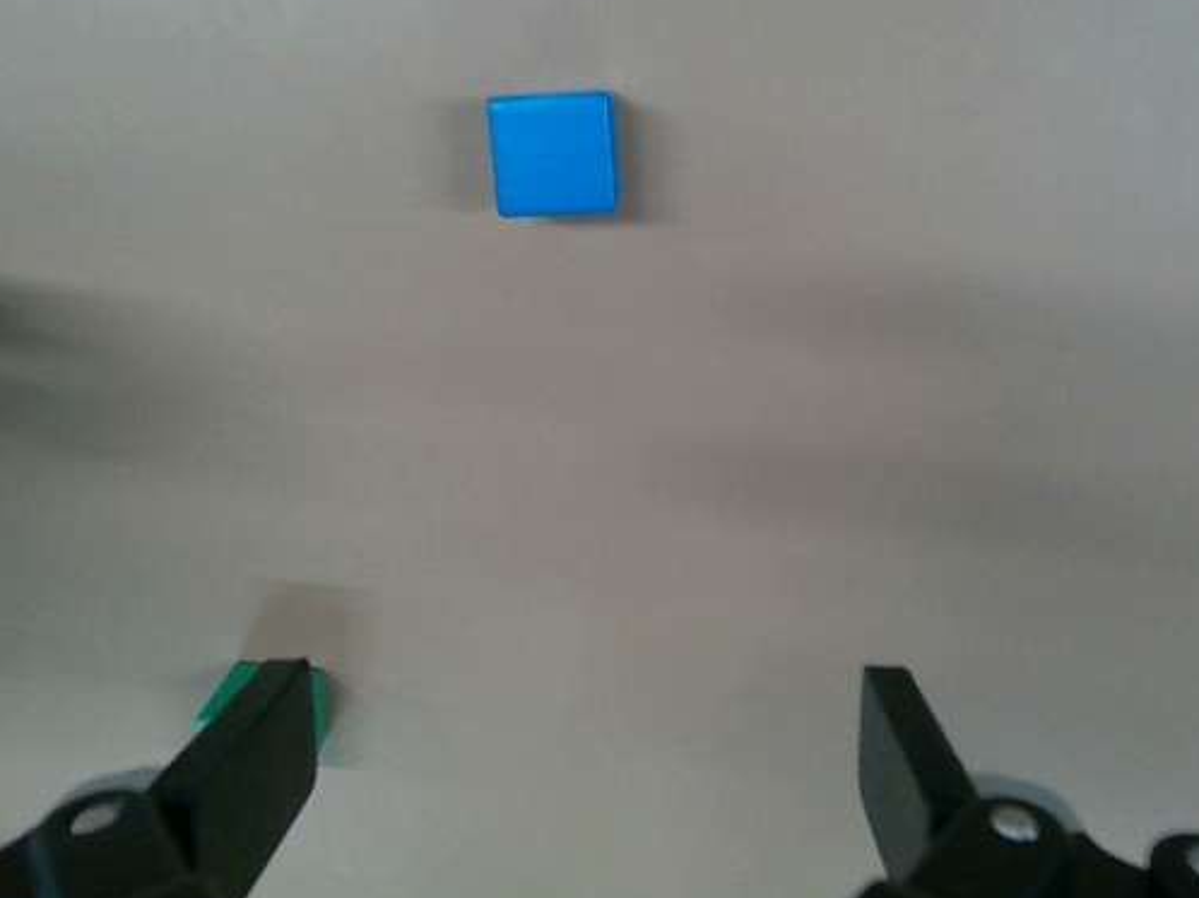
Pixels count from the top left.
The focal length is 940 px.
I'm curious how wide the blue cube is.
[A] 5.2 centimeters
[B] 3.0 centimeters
[A] 5.2 centimeters
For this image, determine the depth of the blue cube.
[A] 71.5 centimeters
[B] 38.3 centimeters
[B] 38.3 centimeters
